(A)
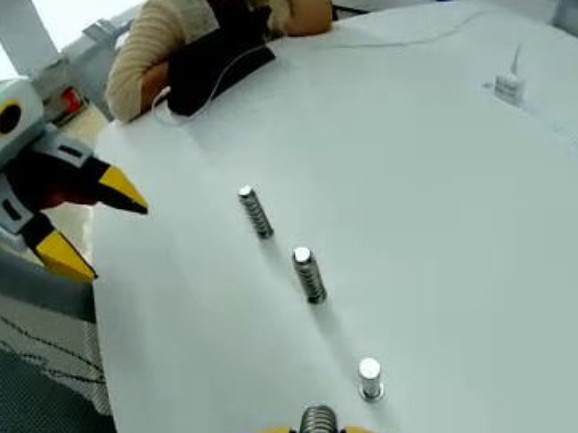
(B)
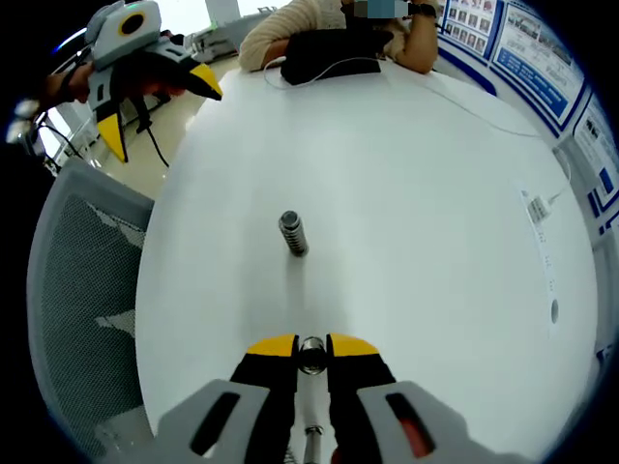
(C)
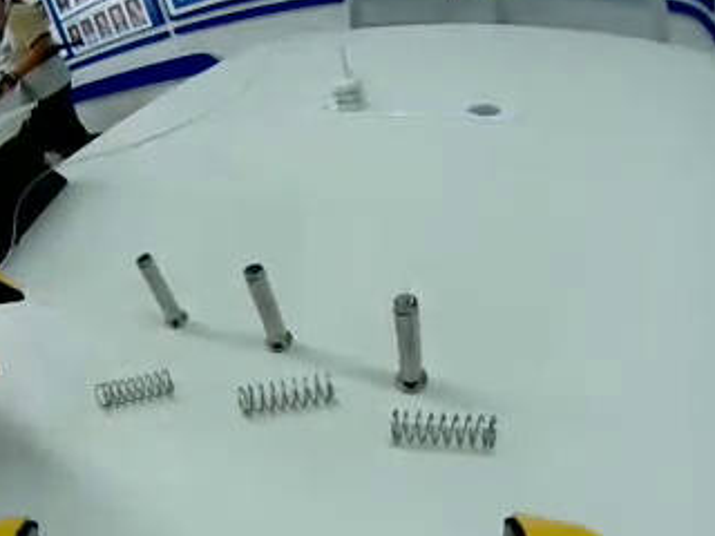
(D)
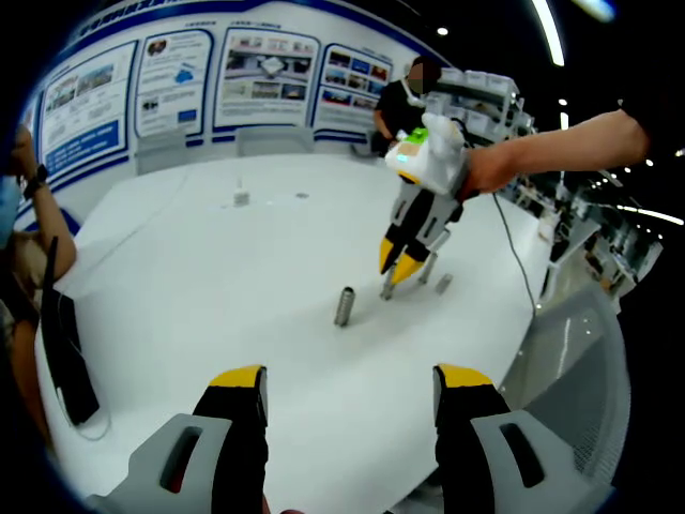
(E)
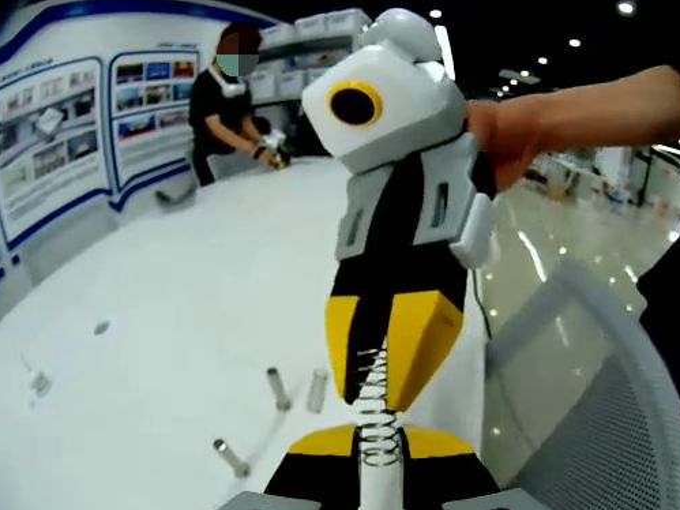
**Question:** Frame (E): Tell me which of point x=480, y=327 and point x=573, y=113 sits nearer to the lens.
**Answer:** Point x=573, y=113 is nearer.

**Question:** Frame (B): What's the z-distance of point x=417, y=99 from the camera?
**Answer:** Approximately 0.29 metres.

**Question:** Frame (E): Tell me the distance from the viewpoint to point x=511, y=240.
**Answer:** It's about 2.62 metres away.

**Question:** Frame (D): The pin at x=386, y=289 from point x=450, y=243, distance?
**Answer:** Approximately 0.29 metres.

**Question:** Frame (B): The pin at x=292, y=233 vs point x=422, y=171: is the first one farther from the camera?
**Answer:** No.

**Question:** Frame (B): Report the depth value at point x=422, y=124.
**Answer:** It's 0.26 metres away.

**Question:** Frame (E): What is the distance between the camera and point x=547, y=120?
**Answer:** 0.15 metres.

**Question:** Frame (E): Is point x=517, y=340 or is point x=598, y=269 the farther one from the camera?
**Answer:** Point x=598, y=269, by depth.

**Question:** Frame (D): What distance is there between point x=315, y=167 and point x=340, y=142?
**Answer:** Somewhere around 1.83 metres.

